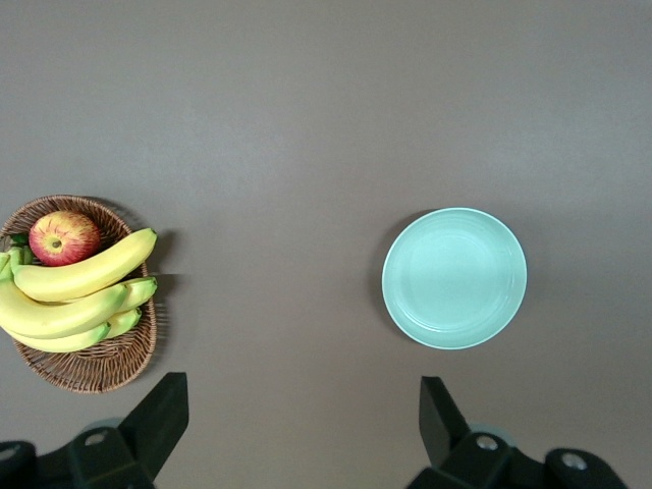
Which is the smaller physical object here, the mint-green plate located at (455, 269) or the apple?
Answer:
the apple
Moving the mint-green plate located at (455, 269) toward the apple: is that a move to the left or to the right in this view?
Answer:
left
